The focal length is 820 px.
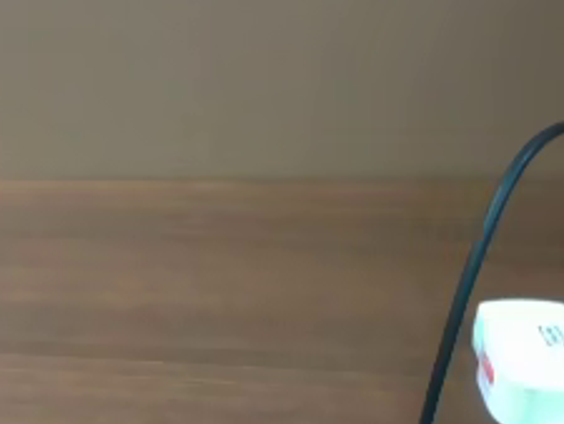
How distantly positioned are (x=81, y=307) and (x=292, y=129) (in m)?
0.238

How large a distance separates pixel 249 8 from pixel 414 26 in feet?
0.391

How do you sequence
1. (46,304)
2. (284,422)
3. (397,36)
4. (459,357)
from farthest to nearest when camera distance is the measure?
(397,36) → (46,304) → (459,357) → (284,422)

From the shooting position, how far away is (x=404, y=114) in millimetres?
634

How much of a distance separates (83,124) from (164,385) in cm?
27.9

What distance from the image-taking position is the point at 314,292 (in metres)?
0.495

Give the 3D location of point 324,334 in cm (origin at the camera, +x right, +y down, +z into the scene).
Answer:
(2.1, 6.7, 45.5)

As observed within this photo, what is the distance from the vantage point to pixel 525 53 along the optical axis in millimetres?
620

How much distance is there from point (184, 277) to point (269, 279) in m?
0.053

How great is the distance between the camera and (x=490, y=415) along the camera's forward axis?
0.401 metres

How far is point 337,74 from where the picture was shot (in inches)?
24.25

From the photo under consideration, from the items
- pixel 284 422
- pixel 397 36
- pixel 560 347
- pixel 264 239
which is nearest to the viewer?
pixel 560 347

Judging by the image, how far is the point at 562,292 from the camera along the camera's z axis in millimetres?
508

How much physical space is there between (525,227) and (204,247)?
0.218 metres

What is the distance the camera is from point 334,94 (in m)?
0.623

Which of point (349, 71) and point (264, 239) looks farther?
point (349, 71)

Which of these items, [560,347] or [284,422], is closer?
[560,347]

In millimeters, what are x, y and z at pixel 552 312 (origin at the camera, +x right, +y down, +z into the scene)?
(114, 43, 371)

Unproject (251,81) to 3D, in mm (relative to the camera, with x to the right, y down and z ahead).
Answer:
(-25, -98, 614)

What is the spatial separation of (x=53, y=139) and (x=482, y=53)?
327 millimetres

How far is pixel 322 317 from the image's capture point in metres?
0.470

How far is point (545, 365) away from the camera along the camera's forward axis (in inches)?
13.65

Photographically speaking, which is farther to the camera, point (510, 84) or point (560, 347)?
point (510, 84)
